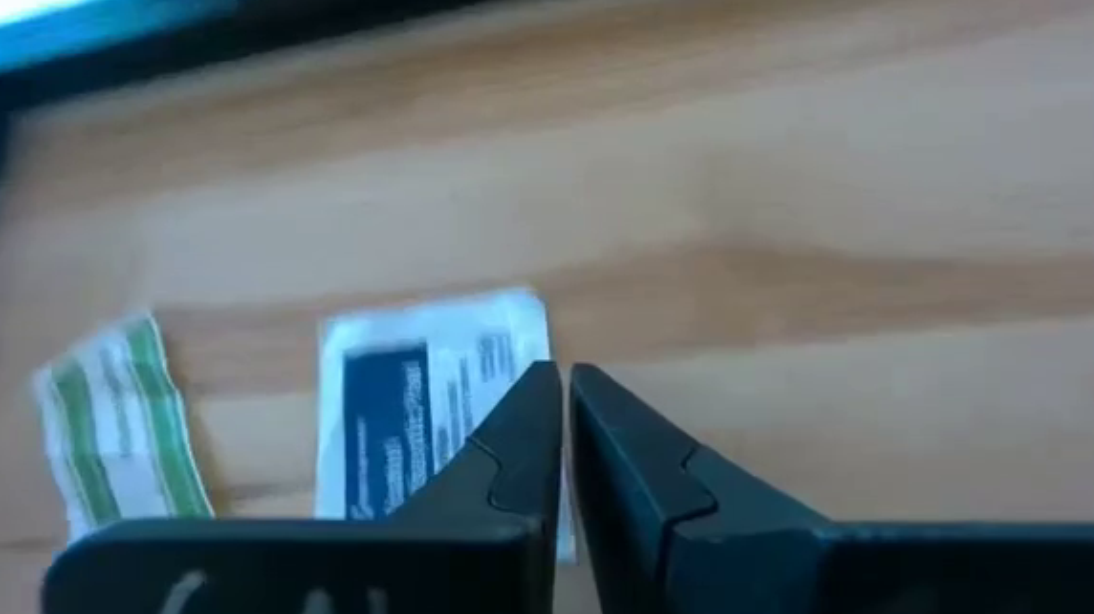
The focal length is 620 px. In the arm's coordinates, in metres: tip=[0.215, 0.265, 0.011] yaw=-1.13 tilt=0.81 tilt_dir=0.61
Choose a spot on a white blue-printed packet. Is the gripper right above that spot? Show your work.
White blue-printed packet: pixel (423, 362)
Going straight down, the gripper lands at: (573, 401)
Gap right in the image ≈ -0.029 m
Gap up in the image ≈ 0.009 m
Image right, in the arm's axes = (cos(yaw), sin(yaw)) = (cos(-1.13), sin(-1.13)) = (0.427, -0.904)
Image up, in the arm's axes = (-sin(yaw), cos(yaw)) = (0.904, 0.427)
Move = gap right * image right + gap up * image up = -0.029 * (0.427, -0.904) + 0.009 * (0.904, 0.427) = (-0.004, 0.030) m
Goal = tip + move = (0.215, 0.265) + (-0.004, 0.030) = (0.211, 0.295) m
Distance to move = sqrt((-0.004)^2 + 0.030^2) = 0.030 m
Lined up (within 0.02 m)? 0.030 >= 0.02, so no
